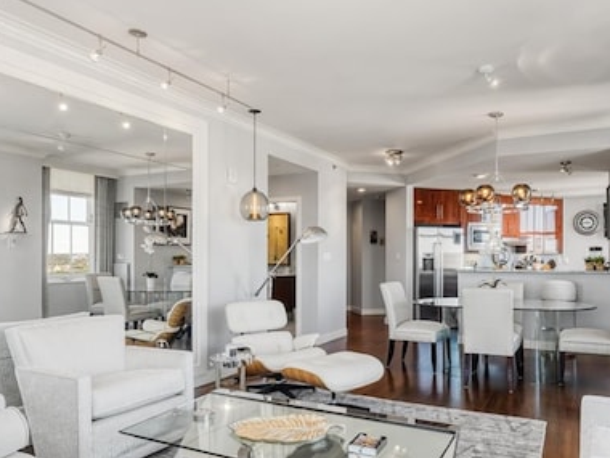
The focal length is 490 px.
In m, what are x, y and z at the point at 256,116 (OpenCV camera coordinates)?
(-0.48, -1.14, 5.24)

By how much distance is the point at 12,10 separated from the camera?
3.16 m

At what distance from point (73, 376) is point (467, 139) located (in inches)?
201

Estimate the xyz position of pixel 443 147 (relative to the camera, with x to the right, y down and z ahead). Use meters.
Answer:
(1.88, -1.08, 6.53)

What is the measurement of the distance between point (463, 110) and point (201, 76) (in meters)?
2.51

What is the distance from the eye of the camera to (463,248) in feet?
29.3

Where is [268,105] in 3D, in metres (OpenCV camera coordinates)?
(-0.32, -1.16, 4.85)

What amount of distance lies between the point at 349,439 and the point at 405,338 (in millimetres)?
2867

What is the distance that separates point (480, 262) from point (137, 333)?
6.86 metres

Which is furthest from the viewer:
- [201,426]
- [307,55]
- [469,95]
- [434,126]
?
[434,126]

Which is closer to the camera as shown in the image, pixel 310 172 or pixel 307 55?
pixel 307 55

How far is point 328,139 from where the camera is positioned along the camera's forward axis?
614 cm

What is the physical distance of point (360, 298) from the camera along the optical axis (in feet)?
33.7

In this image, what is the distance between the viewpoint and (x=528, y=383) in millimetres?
4250

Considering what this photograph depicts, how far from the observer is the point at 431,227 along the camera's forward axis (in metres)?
8.64

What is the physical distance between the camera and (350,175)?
7.92m

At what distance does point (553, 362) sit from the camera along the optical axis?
495 centimetres

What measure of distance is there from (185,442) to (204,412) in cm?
41

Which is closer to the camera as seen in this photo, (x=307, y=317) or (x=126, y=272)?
(x=126, y=272)

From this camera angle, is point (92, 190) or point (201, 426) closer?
point (201, 426)

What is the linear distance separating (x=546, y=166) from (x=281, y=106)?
3711 millimetres

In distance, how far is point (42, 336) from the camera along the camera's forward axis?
9.66 feet

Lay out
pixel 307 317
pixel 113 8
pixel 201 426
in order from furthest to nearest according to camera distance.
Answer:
1. pixel 307 317
2. pixel 113 8
3. pixel 201 426
